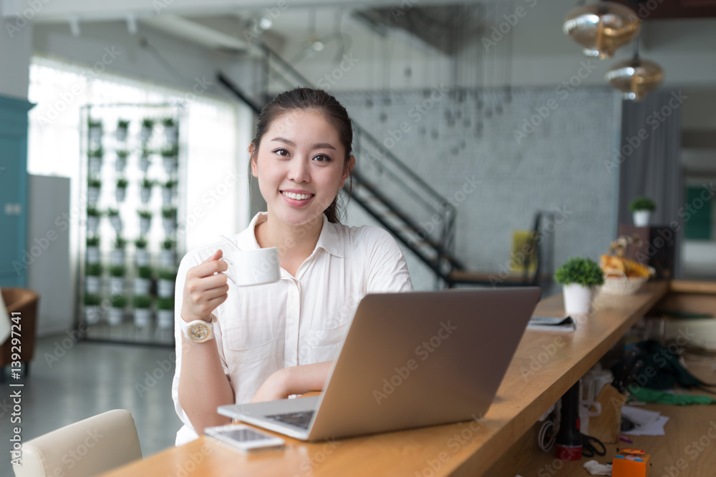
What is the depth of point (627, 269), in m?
3.477
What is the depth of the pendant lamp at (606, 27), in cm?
328.5
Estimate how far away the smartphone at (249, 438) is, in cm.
92.5
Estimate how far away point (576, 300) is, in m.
2.719
